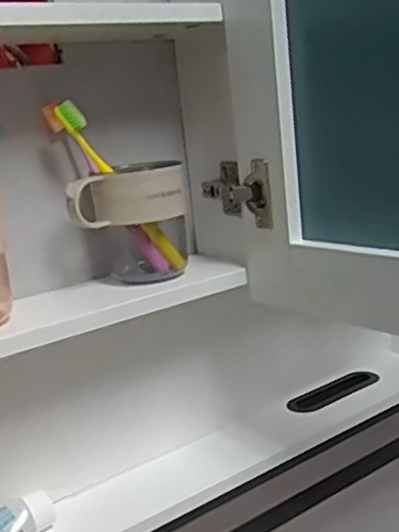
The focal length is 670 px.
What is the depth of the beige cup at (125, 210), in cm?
59.3
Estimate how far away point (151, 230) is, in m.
0.574
